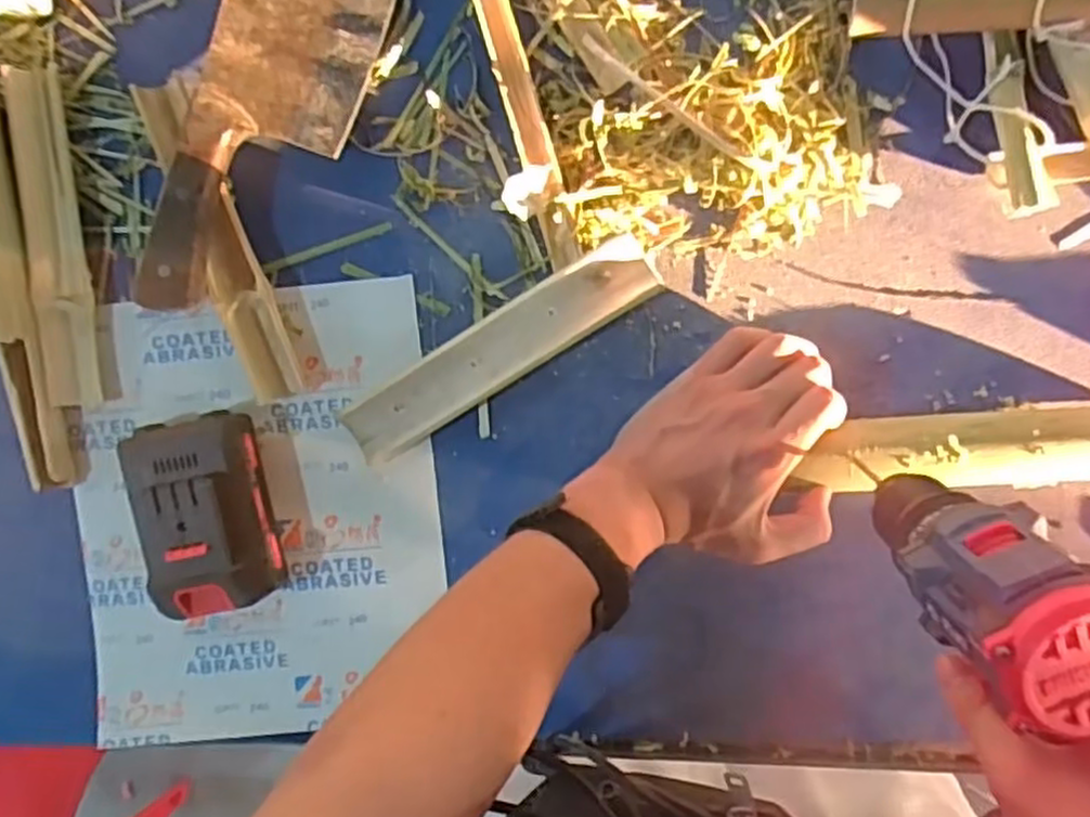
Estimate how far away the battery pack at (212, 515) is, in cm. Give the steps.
Opposite edges: (184, 417), (226, 612)
Real span ≈ 11.8 cm
Span in the image = √((226 − 184)² + (612 − 417)²) = 199 px
Focal length ≈ 790 px
Depth = focal length × real span ÷ span in the image = 790 × 11.8 ÷ 199 = 46.8 cm
